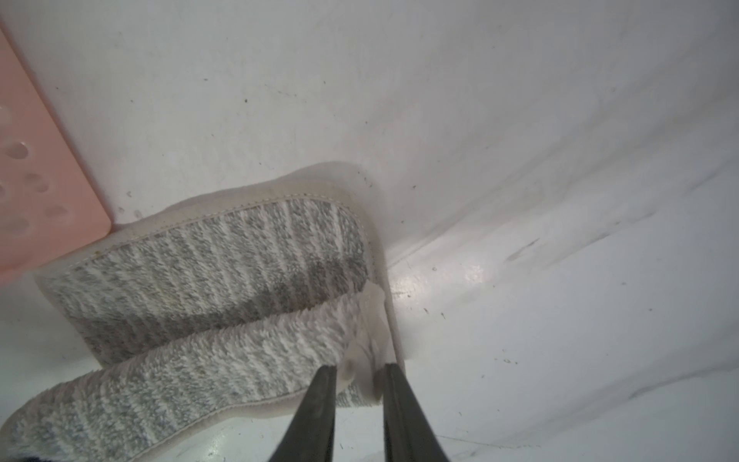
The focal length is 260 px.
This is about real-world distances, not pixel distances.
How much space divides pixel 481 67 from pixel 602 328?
13.2 centimetres

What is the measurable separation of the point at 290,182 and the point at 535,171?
0.361ft

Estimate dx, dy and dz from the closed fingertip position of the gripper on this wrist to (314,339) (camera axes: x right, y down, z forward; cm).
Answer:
(-2.3, -0.3, 2.6)

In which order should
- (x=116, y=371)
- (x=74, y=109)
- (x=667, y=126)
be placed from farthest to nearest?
(x=116, y=371) → (x=74, y=109) → (x=667, y=126)

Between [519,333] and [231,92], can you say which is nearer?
[231,92]

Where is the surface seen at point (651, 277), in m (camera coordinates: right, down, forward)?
(0.134, 0.020, 0.119)

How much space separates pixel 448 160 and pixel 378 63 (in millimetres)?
48

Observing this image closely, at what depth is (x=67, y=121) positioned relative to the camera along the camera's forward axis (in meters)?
0.13

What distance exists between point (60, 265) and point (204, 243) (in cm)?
8.8

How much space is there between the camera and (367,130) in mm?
114

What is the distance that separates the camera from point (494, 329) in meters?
0.14

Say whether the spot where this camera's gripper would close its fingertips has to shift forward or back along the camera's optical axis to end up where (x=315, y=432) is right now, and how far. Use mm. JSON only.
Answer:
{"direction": "back", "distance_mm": 31}

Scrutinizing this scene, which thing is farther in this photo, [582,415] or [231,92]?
[582,415]

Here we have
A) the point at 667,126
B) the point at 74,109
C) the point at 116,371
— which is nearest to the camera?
the point at 667,126

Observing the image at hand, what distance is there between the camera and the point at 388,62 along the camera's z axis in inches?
4.12

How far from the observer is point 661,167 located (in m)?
0.10

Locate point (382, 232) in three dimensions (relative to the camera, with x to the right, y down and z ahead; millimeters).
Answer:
(10, 1, 128)

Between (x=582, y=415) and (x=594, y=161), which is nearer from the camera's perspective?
(x=594, y=161)

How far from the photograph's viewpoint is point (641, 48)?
0.09 meters

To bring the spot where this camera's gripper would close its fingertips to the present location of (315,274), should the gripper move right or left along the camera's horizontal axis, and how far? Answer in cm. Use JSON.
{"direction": "left", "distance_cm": 2.5}

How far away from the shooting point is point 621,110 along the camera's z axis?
101mm

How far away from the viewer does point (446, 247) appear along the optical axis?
12.7 centimetres

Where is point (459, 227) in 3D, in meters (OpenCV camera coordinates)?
(0.046, -0.002, 0.123)

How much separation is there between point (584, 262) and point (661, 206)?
0.04m

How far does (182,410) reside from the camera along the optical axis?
0.497 feet

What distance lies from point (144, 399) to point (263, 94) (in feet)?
0.56

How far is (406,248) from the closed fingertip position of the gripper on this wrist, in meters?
0.06
